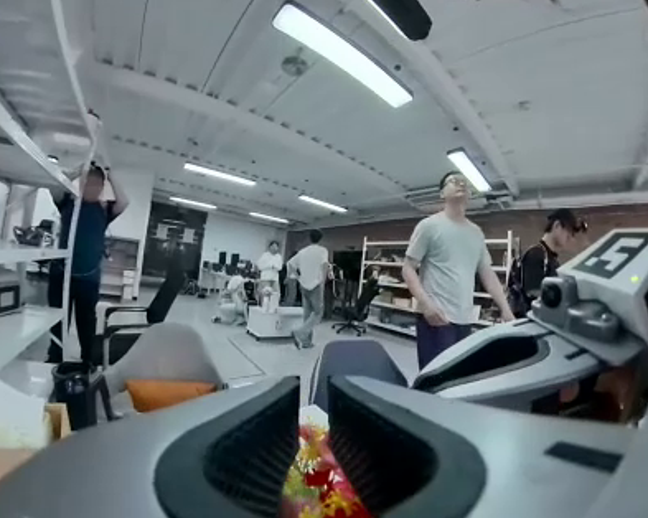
Query: Find the depth of the spot at pixel (324,89). Give it in feet. Just the number.
Result: 7.6
Query: Using depth, how far is the spot at pixel (393,32) from the spot at pixel (454,51)? Give it in feet. Just the number.
Result: 2.1
Query: Is the spot at pixel (487,109) farther from the camera than the spot at pixel (393,32)?
Result: Yes.
Query: For this image, is the spot at pixel (454,51) less than 2.8 feet away from the camera?
Result: No.
Query: does the spot at pixel (94,213) exceed 9.1 feet in distance from the camera
Result: No.
Query: What's the distance to the spot at pixel (393,124) from the camera position? Give it in feet. Just the number.
Result: 9.2
Query: Give the depth of the spot at pixel (513,150) relative to the camera. Give it in feet. Just the number.
Result: 9.2
